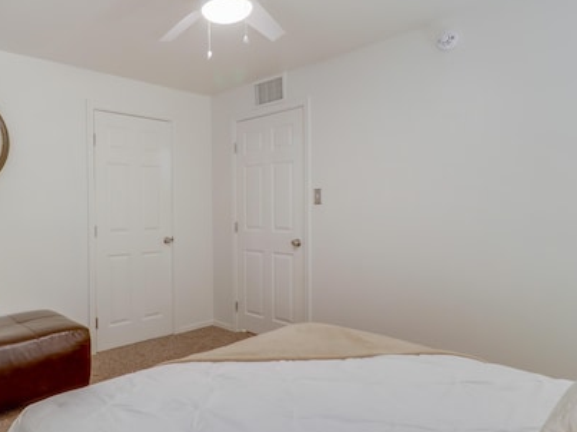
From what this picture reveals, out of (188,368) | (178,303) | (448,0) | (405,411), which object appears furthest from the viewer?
(178,303)

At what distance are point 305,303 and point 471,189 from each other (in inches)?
62.6

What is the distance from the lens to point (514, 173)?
257cm

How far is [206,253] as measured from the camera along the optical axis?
167 inches

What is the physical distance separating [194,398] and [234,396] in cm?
13

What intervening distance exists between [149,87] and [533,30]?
116 inches

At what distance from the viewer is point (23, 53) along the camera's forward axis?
286 cm

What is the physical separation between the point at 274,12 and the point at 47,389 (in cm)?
270

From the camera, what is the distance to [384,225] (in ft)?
10.1

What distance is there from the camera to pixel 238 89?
3.97 metres

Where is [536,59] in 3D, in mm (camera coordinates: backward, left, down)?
(-2490, -1366, -880)

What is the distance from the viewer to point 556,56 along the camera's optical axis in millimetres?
2432

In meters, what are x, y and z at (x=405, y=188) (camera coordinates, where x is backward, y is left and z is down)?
(-2.99, -0.80, -0.20)

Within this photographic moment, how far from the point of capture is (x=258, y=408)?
126cm

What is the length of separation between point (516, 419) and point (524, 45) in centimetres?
212

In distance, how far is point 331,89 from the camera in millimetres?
3352

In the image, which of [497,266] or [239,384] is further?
[497,266]

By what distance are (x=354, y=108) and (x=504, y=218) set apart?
131 centimetres

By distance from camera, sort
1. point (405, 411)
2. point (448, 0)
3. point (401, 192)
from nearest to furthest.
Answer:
1. point (405, 411)
2. point (448, 0)
3. point (401, 192)

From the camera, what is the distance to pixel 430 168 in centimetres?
288

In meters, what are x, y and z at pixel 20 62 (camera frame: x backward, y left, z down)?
(-2.88, 2.06, -1.19)

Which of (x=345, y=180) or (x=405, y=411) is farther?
(x=345, y=180)
